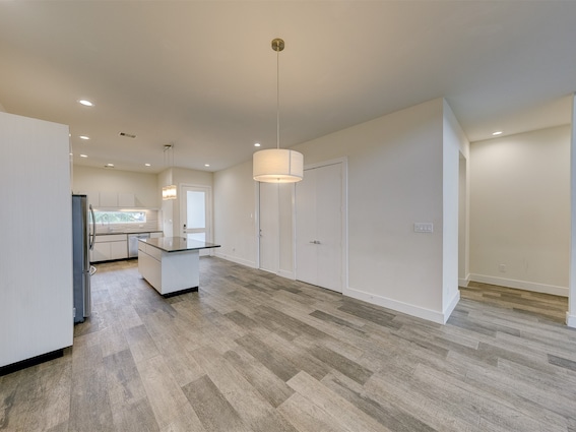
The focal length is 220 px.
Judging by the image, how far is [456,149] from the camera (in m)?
3.46

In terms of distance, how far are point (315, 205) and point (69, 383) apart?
3808mm

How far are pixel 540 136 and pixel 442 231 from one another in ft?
10.2

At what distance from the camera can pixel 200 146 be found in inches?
187

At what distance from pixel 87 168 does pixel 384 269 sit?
8.42 m

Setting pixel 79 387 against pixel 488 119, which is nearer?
pixel 79 387

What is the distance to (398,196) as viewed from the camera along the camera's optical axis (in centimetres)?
323

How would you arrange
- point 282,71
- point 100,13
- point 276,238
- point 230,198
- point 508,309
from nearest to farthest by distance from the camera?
1. point 100,13
2. point 282,71
3. point 508,309
4. point 276,238
5. point 230,198

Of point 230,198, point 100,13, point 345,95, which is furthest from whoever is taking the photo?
point 230,198

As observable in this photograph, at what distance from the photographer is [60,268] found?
214cm

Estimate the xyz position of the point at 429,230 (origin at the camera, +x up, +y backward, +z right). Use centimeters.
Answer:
(-18, -297, 185)

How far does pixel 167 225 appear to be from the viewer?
23.3 ft

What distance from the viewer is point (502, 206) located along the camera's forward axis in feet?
14.2

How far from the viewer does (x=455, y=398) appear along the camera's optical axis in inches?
68.9

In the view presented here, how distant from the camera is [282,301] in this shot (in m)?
3.62

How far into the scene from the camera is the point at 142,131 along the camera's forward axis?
3.86 metres

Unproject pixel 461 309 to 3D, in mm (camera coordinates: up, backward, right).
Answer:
(-1379, -3342, 2559)

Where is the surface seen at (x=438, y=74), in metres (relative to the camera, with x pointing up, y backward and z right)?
(1.49, -2.38, 1.58)

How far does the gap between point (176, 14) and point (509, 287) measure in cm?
638

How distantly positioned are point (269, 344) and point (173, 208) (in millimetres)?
5663

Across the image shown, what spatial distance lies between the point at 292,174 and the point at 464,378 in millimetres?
2346

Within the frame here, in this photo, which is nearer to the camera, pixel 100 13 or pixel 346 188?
pixel 100 13

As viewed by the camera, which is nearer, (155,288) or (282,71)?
(282,71)
